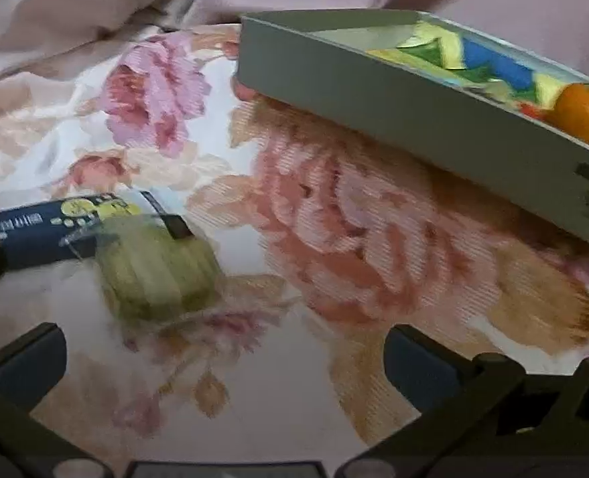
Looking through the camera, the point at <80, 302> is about 7.6 inches away.
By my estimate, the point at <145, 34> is 16.2 inches from the camera.
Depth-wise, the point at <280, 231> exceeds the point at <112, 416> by 3.9 inches.
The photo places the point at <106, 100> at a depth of 11.7 inches.
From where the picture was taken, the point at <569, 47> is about 16.7 inches away.
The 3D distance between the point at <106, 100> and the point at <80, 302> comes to 6.3 inches.
